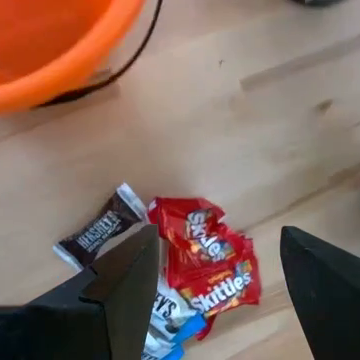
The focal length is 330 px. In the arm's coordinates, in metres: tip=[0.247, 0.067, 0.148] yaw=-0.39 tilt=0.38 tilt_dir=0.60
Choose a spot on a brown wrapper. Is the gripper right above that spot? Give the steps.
Brown wrapper: pixel (101, 235)
Going straight down, the gripper lands at: (165, 202)
Error right in the image ≈ -0.048 m
Error up in the image ≈ -0.023 m
Image right, in the arm's axes = (cos(yaw), sin(yaw)) = (cos(-0.39), sin(-0.39)) = (0.925, -0.380)
Image up, in the arm's axes = (-sin(yaw), cos(yaw)) = (0.380, 0.925)
Move = error right · image right + error up · image up = -0.048 · (0.925, -0.380) + (-0.023) · (0.380, 0.925) = (-0.053, -0.003) m
New position = tip + move = (0.247, 0.067) + (-0.053, -0.003) = (0.194, 0.064) m
Length of the move = √((-0.053)² + (-0.003)²) = 0.053 m
Lined up (within 0.02 m)? 0.053 ≥ 0.02, so no
